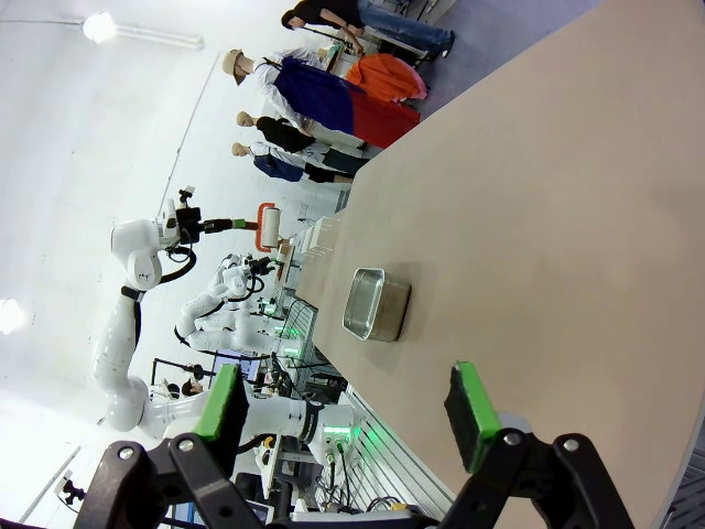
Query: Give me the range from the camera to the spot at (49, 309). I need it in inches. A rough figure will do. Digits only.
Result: 145
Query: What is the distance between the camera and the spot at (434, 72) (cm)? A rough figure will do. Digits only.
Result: 337
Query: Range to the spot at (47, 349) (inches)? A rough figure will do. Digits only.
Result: 146
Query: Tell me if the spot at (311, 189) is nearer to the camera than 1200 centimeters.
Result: Yes
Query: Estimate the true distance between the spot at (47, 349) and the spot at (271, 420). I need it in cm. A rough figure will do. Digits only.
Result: 439
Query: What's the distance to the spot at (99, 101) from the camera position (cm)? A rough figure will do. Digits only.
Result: 364
